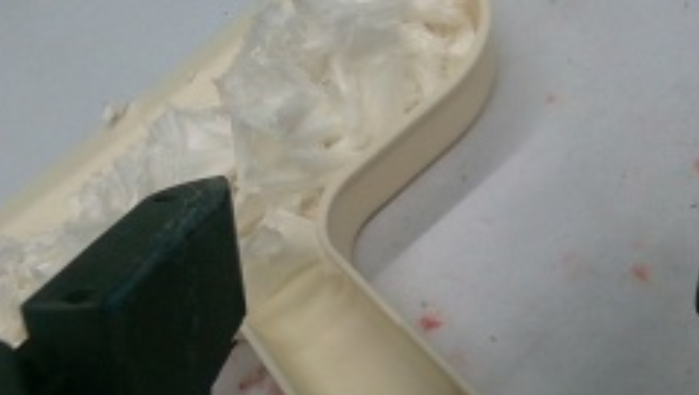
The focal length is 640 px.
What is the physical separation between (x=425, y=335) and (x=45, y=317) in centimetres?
8.1

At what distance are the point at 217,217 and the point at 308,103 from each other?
0.062 metres

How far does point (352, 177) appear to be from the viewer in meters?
0.143

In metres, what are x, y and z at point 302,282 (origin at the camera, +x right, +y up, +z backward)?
(-0.010, -0.020, -0.150)

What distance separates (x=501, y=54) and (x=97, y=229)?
114mm

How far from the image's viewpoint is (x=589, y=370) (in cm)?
11.6

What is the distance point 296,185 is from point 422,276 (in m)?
0.036

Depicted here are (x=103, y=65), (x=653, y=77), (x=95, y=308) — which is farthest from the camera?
(x=103, y=65)

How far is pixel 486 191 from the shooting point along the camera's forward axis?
149mm

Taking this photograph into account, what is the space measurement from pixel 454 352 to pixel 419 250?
2.7cm

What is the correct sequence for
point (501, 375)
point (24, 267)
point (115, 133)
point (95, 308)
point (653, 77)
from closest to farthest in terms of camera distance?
point (95, 308) → point (501, 375) → point (653, 77) → point (24, 267) → point (115, 133)

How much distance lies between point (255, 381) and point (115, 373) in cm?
7.6

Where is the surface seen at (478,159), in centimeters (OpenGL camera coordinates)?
(3.2, 0.9, -15.6)

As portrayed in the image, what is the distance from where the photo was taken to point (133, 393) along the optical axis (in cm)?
7.3

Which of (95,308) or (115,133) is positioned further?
(115,133)

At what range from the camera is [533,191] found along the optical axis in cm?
14.4

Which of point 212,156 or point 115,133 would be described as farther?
point 115,133

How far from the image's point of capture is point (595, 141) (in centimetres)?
14.5

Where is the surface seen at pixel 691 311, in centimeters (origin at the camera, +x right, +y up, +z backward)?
(6.7, -2.2, -11.5)

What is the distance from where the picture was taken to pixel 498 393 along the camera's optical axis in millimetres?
121

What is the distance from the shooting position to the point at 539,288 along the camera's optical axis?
0.427 feet

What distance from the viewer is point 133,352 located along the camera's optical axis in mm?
73

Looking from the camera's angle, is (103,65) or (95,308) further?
(103,65)
